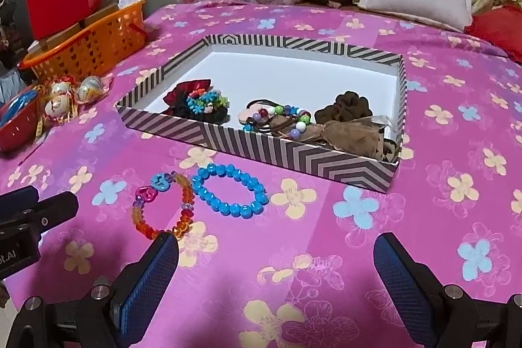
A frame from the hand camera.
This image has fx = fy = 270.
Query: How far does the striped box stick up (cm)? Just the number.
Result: 3.1
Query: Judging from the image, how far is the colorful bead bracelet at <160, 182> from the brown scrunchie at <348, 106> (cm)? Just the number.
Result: 20.6
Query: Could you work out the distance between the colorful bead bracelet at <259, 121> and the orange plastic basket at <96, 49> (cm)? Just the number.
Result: 43.9
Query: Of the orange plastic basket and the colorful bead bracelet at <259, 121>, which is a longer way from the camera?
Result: orange plastic basket
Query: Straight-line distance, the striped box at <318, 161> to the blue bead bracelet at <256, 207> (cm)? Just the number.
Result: 6.3
